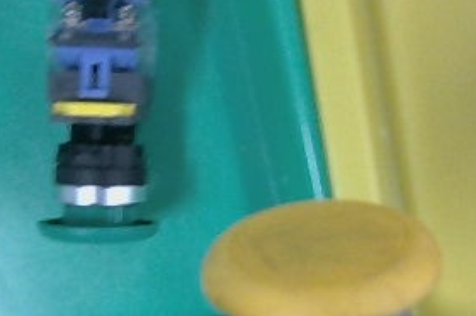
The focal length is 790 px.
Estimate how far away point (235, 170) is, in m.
0.276
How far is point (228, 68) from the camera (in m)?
0.272
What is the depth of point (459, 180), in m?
0.279
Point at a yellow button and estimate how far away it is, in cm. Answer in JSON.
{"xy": [320, 269], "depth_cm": 12.4}
